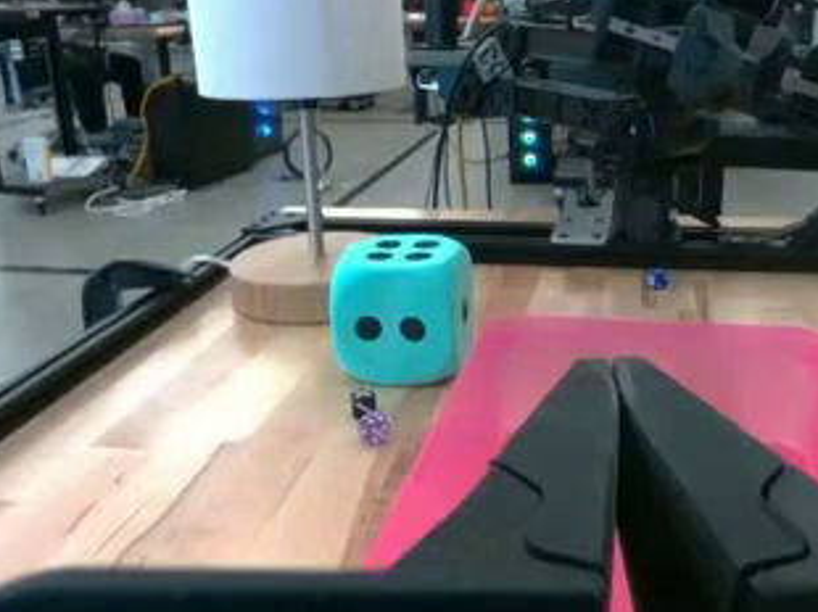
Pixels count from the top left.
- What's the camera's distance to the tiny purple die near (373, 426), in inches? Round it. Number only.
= 19
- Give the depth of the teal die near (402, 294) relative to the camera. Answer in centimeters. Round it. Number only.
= 53
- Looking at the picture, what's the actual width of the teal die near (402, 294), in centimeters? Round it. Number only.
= 9
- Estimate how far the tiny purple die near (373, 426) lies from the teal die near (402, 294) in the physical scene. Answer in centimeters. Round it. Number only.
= 9
